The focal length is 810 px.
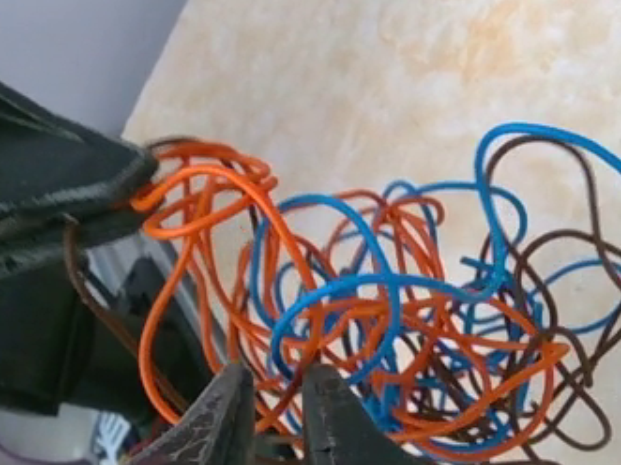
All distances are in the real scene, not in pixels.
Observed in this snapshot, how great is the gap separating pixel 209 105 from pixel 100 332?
0.20 metres

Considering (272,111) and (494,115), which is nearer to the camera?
(494,115)

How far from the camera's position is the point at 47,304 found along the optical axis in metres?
0.43

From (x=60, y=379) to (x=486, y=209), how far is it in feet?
0.82

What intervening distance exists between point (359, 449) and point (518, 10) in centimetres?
31.1

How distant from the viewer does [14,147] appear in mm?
163

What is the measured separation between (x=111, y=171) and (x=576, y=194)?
21.4 cm

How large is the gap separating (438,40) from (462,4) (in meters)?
0.02

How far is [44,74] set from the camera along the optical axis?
707 millimetres

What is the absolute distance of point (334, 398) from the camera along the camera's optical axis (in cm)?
12.0

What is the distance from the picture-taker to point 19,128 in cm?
16.8

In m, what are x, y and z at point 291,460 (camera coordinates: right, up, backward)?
(-0.009, -0.107, -0.375)

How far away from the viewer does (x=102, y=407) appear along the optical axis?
1.552 feet

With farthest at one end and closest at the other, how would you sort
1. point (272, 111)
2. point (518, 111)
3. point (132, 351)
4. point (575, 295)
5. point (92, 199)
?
point (272, 111) → point (132, 351) → point (518, 111) → point (575, 295) → point (92, 199)

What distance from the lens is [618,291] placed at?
0.943 feet

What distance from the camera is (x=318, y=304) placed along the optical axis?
18.3cm

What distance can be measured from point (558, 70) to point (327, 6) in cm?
19.9

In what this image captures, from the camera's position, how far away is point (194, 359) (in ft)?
1.61

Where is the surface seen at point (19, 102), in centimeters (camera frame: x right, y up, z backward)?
(-6.0, 2.7, -16.8)

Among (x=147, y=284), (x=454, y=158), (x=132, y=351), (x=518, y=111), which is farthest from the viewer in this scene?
(x=147, y=284)

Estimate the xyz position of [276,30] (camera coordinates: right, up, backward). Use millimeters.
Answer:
(-23, 133, -544)

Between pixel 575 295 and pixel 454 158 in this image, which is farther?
pixel 454 158

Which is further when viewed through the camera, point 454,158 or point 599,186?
point 454,158
